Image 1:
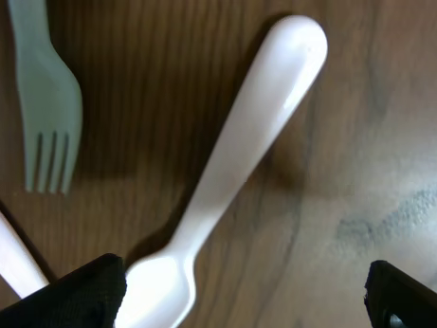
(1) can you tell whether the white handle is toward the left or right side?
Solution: right
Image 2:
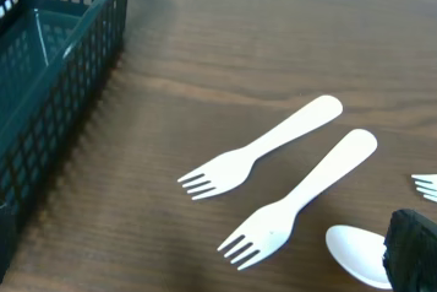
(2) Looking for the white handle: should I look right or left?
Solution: right
